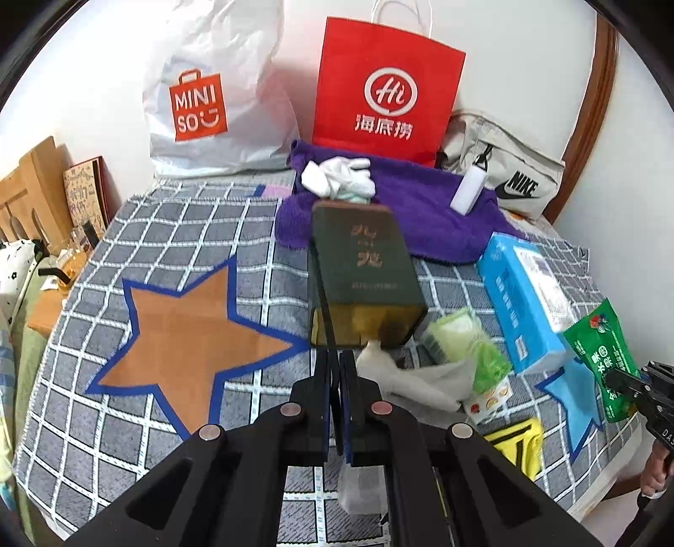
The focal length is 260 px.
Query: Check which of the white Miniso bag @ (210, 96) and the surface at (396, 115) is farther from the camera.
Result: It's the surface at (396, 115).
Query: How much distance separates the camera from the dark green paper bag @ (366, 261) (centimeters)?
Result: Looks like 18.2 cm.
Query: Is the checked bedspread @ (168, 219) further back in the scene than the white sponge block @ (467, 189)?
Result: nope
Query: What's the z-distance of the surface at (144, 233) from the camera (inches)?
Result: Looks like 9.9 in.
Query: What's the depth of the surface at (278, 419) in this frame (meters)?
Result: The camera is 0.073 m from the surface at (278, 419).
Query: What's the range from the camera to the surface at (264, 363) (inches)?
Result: It's roughly 7.4 in from the lens.
